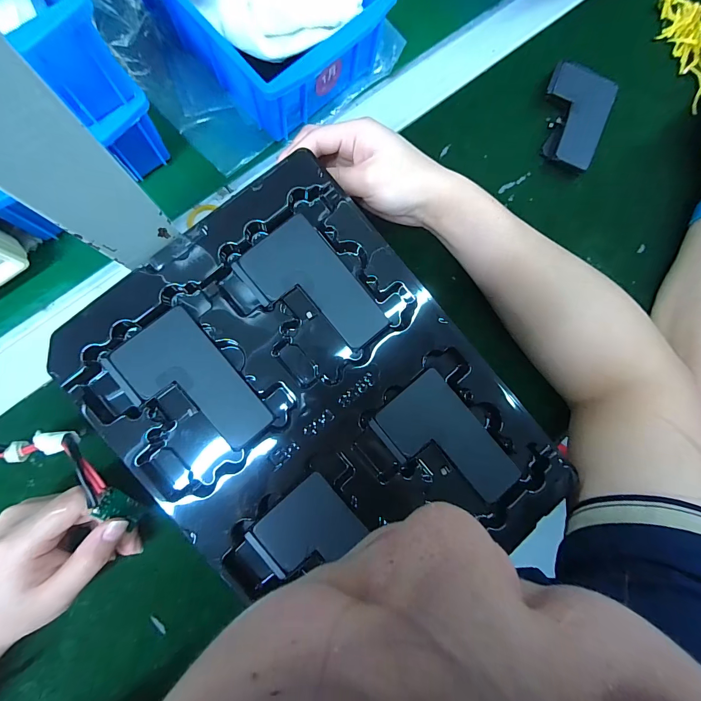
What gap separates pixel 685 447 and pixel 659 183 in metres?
0.26

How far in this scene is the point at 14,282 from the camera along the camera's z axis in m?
0.27

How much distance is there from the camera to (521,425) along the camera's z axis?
0.23m

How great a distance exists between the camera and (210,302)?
22.3 centimetres

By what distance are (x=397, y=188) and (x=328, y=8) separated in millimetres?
154

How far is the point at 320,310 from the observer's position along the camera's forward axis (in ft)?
0.76

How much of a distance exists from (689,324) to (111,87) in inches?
17.73

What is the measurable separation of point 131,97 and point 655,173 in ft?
1.46

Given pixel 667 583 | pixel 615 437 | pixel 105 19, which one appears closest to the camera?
pixel 667 583

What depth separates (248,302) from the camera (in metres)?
0.23

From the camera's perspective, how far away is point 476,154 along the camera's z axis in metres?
0.32

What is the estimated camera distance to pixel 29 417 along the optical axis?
0.26 metres

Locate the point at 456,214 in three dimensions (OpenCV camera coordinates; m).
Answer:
(0.079, -0.101, 0.259)

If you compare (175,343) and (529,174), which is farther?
(529,174)

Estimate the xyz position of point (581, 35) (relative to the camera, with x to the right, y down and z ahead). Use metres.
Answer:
(0.230, -0.313, 0.346)

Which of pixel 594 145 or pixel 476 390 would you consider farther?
pixel 594 145

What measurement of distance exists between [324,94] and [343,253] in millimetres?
171

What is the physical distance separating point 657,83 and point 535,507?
431 millimetres

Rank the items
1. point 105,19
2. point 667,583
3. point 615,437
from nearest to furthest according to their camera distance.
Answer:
point 667,583
point 615,437
point 105,19

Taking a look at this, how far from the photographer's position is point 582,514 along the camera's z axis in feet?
0.74

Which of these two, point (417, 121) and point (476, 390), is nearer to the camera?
point (476, 390)

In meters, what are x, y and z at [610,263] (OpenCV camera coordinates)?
(0.239, -0.080, 0.320)

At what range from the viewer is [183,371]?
22.1cm
